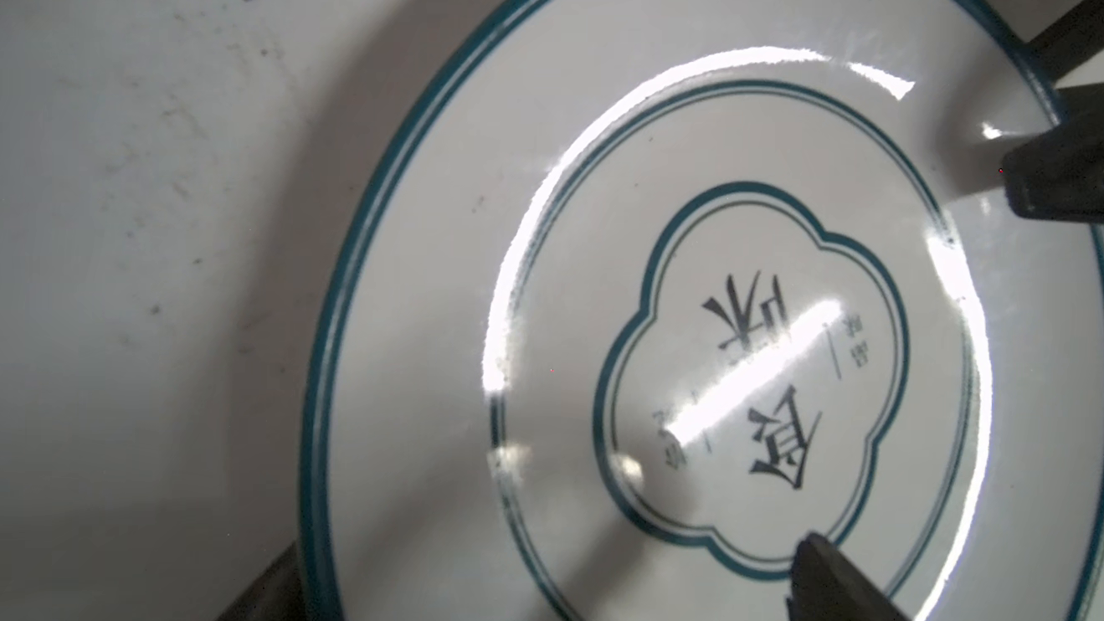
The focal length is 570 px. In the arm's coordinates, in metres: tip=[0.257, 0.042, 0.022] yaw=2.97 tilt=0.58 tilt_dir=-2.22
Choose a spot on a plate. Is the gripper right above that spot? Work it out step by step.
Plate: pixel (697, 327)
Where the gripper would land: (536, 536)
Gap right in the picture ≈ 0.034 m
Gap up in the picture ≈ 0.034 m
Picture right, in the arm's axes = (cos(yaw), sin(yaw)) = (cos(2.97), sin(2.97)) = (-0.985, 0.171)
Picture up, in the arm's axes = (-sin(yaw), cos(yaw)) = (-0.171, -0.985)
Move = gap right × picture right + gap up × picture up = 0.034 × (-0.985, 0.171) + 0.034 × (-0.171, -0.985) = (-0.039, -0.028) m
Goal = tip + move = (0.257, 0.042) + (-0.039, -0.028) = (0.218, 0.014) m
Distance to move = √((-0.039)² + (-0.028)²) = 0.048 m
Lined up (within 0.02 m)? 0.048 ≥ 0.02, so no
